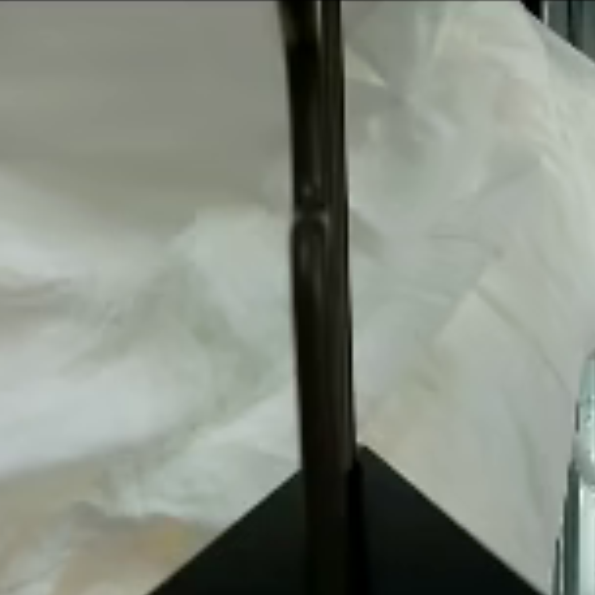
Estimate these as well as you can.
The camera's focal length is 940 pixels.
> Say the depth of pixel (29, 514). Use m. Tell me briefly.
In camera coordinates, pixel (29, 514) has a depth of 0.280m.
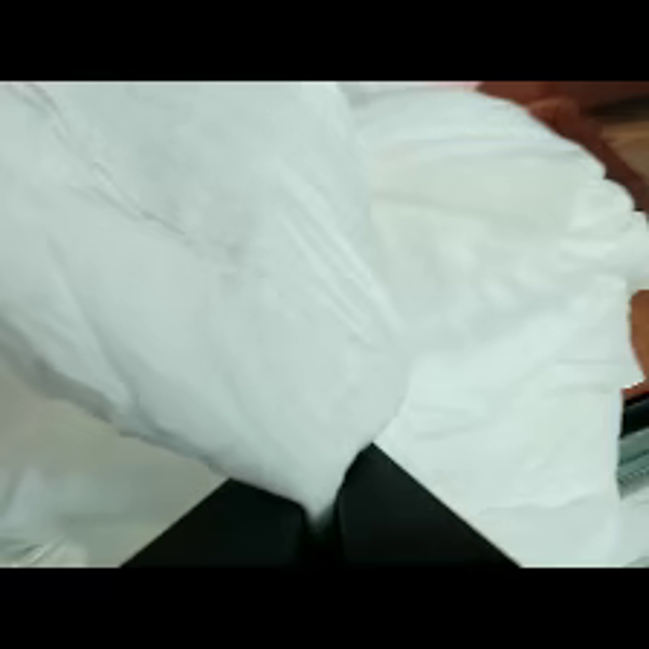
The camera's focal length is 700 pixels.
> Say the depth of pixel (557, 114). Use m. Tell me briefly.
In camera coordinates, pixel (557, 114) has a depth of 0.425m.
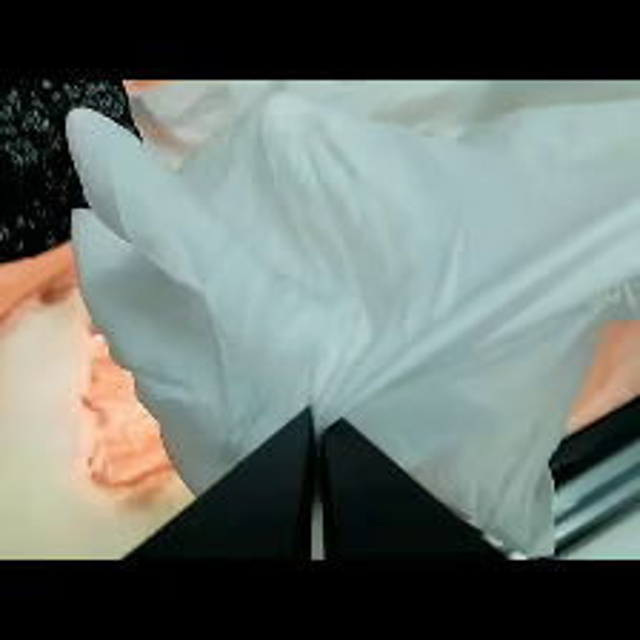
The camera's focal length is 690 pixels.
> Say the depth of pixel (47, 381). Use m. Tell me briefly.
In camera coordinates, pixel (47, 381) has a depth of 0.459m.
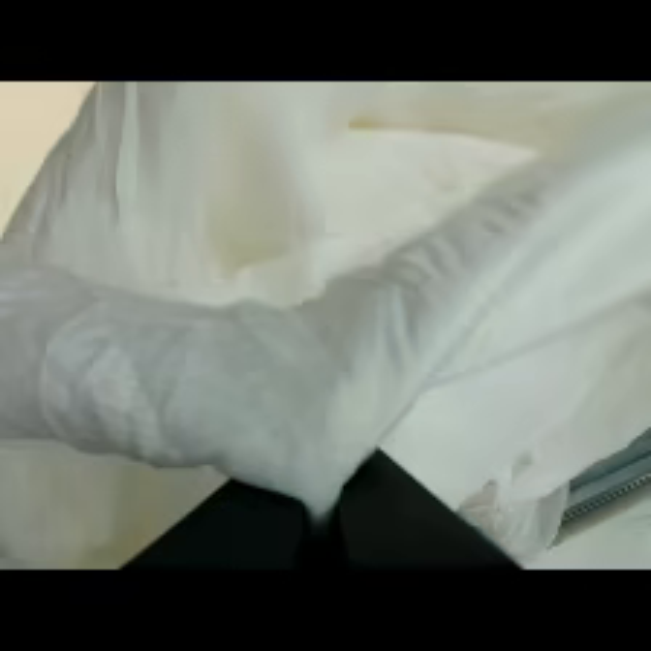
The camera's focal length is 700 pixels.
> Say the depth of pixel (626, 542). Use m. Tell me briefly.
In camera coordinates, pixel (626, 542) has a depth of 0.408m.
